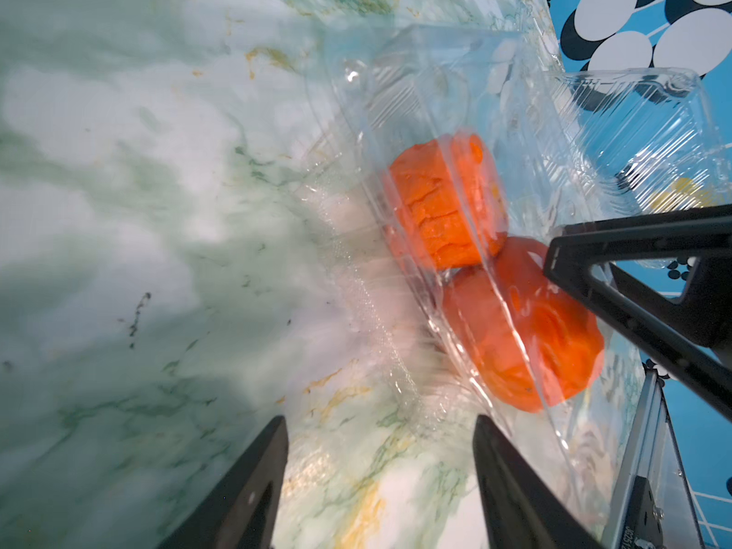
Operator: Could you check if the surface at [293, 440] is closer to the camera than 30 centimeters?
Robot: Yes.
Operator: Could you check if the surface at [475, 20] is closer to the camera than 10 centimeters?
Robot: No.
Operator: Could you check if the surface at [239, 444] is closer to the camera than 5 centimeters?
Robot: No.
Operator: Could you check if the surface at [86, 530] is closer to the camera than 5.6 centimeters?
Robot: No.
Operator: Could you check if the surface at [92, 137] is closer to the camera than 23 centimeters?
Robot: Yes.
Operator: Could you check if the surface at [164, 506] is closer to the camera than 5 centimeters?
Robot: No.
